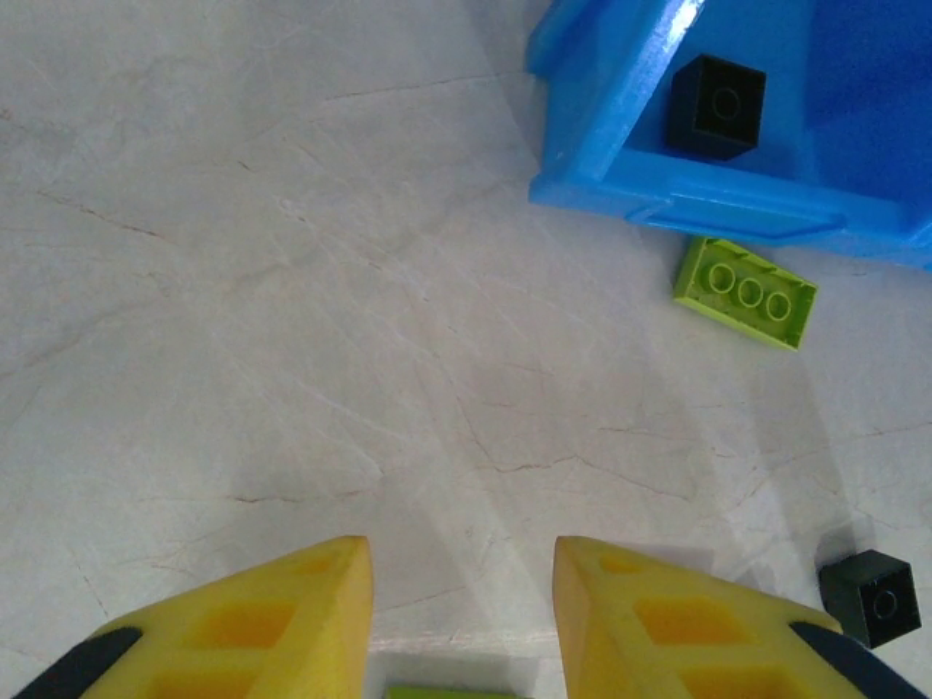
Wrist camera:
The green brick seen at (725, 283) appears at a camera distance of 251 millimeters.
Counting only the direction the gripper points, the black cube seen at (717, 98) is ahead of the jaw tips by 181 millimeters.
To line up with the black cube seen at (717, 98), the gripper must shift right.
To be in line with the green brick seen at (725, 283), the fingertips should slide 118 millimeters right.
